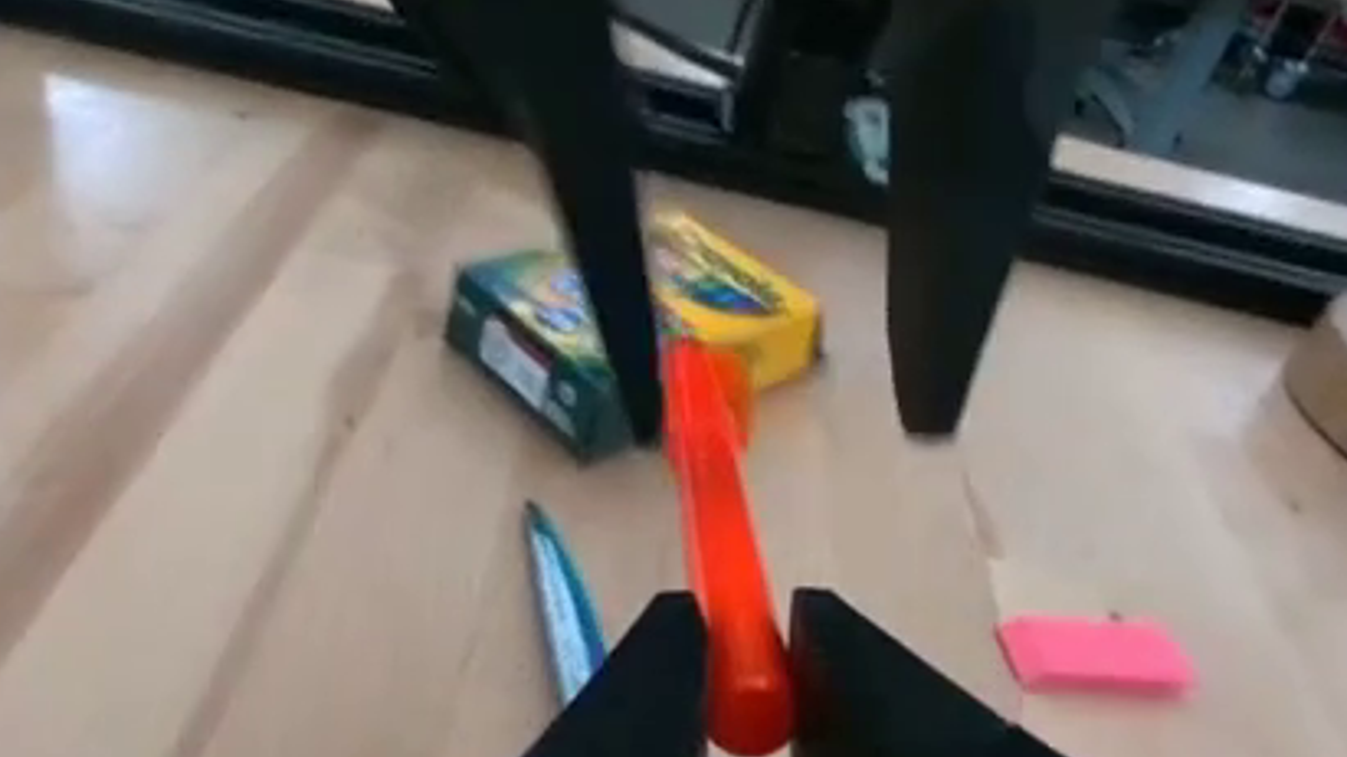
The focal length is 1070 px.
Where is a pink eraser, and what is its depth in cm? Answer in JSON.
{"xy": [1070, 653], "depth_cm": 28.2}
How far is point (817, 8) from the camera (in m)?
0.438
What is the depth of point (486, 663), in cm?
24.7
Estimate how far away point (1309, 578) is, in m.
0.340
